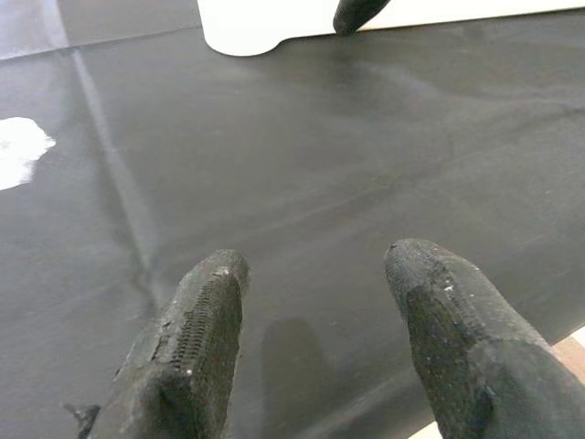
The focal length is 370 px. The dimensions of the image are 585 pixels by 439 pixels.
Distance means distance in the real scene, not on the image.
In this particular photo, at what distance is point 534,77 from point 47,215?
34.3cm

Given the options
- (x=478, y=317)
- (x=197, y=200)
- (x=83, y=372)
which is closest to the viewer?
(x=478, y=317)

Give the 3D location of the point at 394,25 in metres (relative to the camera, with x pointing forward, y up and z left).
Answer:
(0.297, 0.155, -0.081)

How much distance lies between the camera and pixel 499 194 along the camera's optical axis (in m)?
0.213

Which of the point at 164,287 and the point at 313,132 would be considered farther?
the point at 313,132

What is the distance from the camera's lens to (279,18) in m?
0.268

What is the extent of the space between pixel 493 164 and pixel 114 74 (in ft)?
0.834

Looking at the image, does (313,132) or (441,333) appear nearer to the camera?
(441,333)

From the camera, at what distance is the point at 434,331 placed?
2.80 inches

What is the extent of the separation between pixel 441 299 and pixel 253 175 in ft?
0.489

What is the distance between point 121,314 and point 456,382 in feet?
0.437

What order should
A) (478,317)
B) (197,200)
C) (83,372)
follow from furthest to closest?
(197,200) → (83,372) → (478,317)

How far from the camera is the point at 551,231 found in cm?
20.0

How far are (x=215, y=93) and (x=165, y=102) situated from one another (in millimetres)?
32

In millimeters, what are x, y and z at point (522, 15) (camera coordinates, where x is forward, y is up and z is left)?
(344, 190, -214)

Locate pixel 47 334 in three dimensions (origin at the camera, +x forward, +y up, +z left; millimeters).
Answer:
(145, -46, 96)

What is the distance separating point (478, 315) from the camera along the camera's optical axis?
0.209 feet

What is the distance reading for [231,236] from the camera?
0.180 meters

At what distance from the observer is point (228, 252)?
91 millimetres

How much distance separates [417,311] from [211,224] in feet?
0.410

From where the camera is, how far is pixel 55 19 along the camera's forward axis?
28.8 centimetres

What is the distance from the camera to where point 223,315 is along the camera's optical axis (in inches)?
2.96

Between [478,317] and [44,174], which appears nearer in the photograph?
[478,317]
